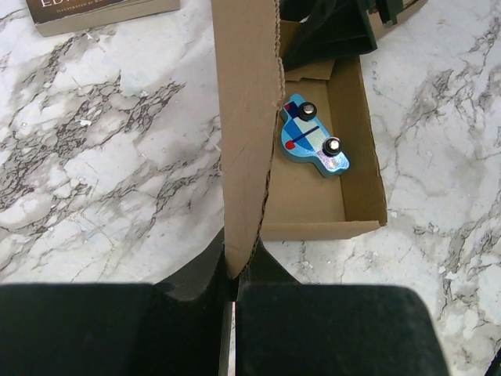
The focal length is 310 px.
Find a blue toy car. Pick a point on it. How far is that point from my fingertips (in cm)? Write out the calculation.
Where the fingertips would meet: at (238, 230), depth ≈ 14.9 cm
Blue toy car: at (307, 141), depth ≈ 26.5 cm
Forward = object depth - fingertip depth = 26.5 - 14.9 = 11.6 cm
Right of the fingertips ≈ 5.4 cm
Down from the fingertips ≈ -6.2 cm
Distance = sqrt(forward^2 + right^2 + down^2) = sqrt(11.6^2 + 5.4^2 + (-6.2)^2) = 14.2 cm
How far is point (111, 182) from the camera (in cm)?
25.0
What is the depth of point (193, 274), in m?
0.084
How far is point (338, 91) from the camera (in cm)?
28.3
